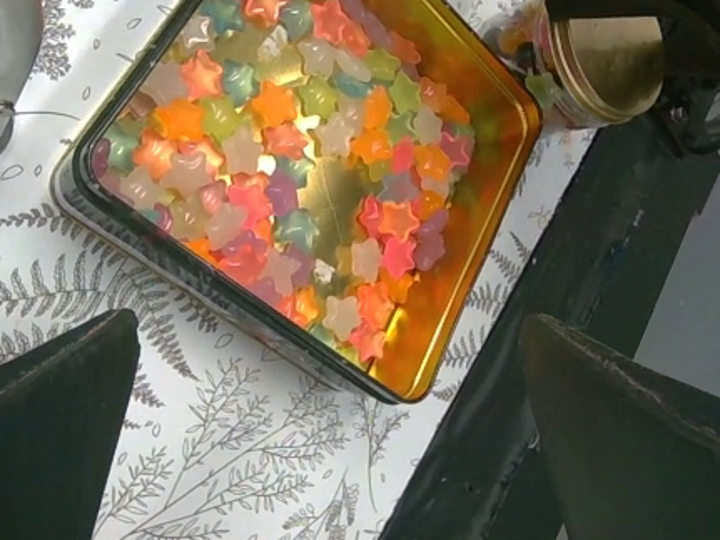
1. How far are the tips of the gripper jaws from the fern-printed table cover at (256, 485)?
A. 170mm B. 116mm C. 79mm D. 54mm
A. 170mm
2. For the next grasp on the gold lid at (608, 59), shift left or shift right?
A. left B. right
B. right
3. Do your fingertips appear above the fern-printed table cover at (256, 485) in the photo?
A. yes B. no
A. yes
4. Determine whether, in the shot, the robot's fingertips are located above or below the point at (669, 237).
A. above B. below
B. below
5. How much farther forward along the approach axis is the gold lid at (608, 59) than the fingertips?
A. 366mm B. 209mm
B. 209mm
